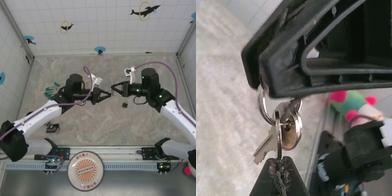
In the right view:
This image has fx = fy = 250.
Question: What distance separates pixel (367,191) from pixel (349,159)? (Unit: mm) Leave out the unit.
Answer: 173

Question: What distance separates pixel (389,95) from pixel (350,8)? (Unit: mm) Leave out the unit.
Answer: 705

Question: What distance separates pixel (376,156) from pixel (255,34)? (Unit: mm) Leave out the unit.
Answer: 371

